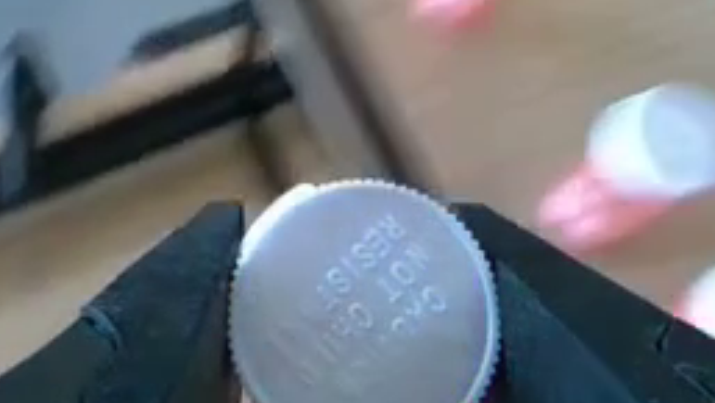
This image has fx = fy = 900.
nearer item, the spot at (59, 195) vs the spot at (683, 243) = spot at (683, 243)
measured depth of the spot at (485, 37) (centimeters) = 28.7
the spot at (488, 351) ↔ the spot at (485, 37) distance (centimeters) = 21.2
the spot at (488, 351) camera range (centimeters) = 8.8
the spot at (680, 343) distance to camera (centimeters) = 7.5
